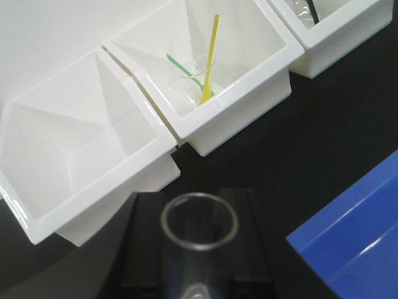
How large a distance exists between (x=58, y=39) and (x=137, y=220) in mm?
390

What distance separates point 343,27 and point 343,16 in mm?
11

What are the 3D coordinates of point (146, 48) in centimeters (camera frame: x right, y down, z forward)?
(-6.6, -13.1, 46.3)

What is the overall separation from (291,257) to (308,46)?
278 millimetres

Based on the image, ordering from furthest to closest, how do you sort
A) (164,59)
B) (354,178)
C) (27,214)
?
(164,59)
(27,214)
(354,178)

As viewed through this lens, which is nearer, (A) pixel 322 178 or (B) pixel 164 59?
(A) pixel 322 178

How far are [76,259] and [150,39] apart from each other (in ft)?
1.39

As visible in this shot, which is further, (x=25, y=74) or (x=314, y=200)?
(x=25, y=74)

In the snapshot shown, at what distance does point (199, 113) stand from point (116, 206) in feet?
0.42

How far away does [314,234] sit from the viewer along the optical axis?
0.20m

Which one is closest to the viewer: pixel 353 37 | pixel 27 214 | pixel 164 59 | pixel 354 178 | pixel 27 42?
pixel 354 178

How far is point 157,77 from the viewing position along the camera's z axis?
0.48 m

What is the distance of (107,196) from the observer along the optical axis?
29.8 cm

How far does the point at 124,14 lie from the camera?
0.44 m

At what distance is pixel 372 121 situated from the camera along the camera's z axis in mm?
283

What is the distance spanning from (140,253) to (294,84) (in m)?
0.33

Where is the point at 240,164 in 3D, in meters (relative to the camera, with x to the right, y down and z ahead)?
(0.051, 0.029, 0.313)

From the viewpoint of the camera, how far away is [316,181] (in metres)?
0.26

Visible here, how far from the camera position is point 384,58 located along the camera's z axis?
341 millimetres

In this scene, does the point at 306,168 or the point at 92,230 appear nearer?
the point at 306,168

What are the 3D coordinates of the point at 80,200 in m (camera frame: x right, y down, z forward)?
(-0.098, 0.058, 0.274)

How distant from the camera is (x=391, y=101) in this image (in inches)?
11.45

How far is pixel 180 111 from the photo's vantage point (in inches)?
16.77
